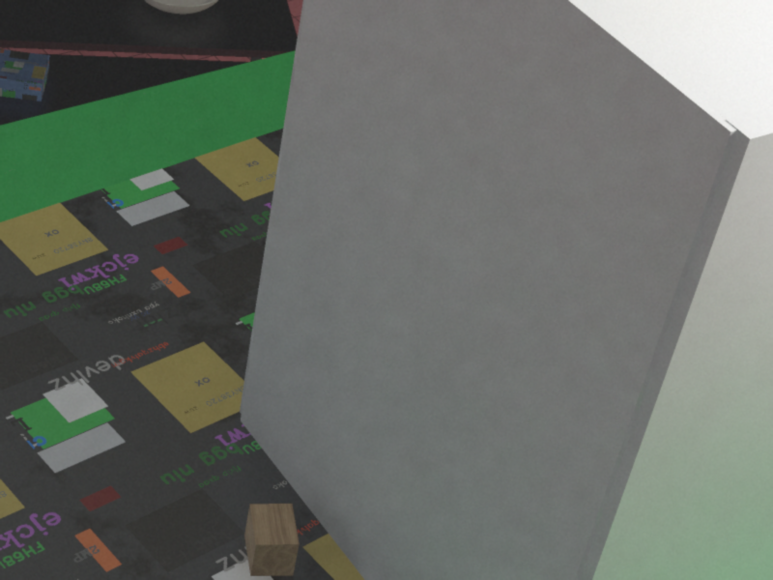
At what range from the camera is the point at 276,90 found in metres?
1.39

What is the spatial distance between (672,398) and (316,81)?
0.897ft

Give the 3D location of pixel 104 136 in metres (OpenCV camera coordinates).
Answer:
(-0.211, -0.115, 1.299)

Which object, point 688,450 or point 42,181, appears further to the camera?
point 42,181

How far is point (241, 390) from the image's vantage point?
1.11 metres

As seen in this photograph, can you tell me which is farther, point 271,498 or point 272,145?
point 272,145

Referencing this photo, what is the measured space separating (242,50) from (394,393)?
50.77 inches

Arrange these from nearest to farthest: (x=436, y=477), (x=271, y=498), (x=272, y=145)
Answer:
(x=436, y=477)
(x=271, y=498)
(x=272, y=145)

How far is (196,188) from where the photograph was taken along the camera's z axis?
1266 millimetres

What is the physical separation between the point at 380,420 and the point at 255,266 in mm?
294

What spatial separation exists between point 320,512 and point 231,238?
0.893 feet

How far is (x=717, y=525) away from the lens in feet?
2.83

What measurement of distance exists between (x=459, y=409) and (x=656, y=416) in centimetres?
14.2

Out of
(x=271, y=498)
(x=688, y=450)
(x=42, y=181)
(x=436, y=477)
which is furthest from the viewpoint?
(x=42, y=181)

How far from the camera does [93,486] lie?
3.349 feet

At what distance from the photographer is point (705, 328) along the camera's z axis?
2.404 feet

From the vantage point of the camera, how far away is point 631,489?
78.5 centimetres

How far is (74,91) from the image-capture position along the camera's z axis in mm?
2346

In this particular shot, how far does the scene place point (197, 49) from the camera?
84.05 inches

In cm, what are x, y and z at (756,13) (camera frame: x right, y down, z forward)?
(15.9, -11.9, 74.4)

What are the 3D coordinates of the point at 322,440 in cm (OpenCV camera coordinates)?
(-3.7, 8.7, 100.1)

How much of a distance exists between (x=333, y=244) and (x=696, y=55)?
11.24 inches

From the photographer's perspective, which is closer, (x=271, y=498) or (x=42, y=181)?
(x=271, y=498)
